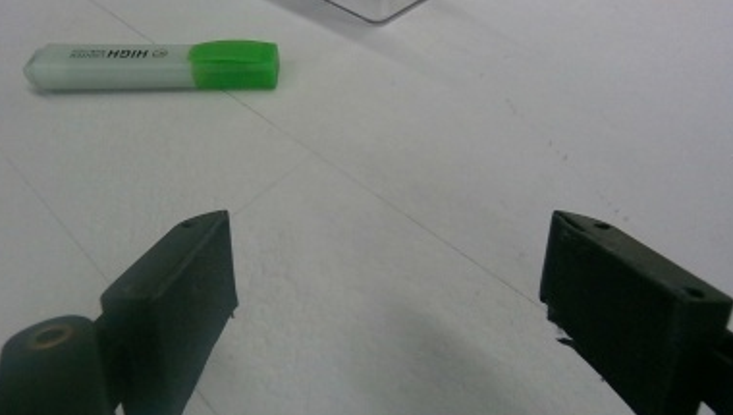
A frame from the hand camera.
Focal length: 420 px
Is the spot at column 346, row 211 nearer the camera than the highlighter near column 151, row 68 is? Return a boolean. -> True
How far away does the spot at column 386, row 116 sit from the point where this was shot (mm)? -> About 199 mm
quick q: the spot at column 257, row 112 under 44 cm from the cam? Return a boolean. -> True
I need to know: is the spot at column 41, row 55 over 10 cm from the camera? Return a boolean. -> True
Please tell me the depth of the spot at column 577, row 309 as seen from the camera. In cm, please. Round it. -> About 9 cm
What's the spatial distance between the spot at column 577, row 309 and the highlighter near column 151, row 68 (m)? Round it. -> About 0.20 m
